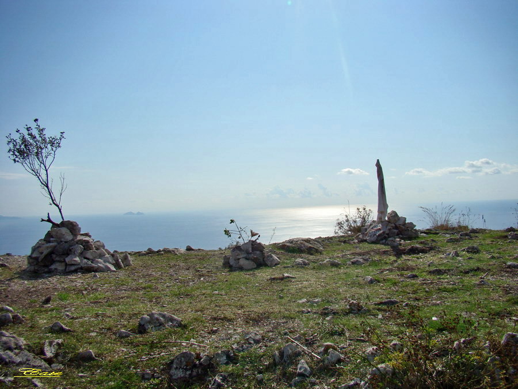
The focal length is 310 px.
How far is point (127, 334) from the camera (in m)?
5.570
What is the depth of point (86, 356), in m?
4.758
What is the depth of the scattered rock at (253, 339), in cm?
519.1
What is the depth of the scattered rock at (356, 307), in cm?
635.2
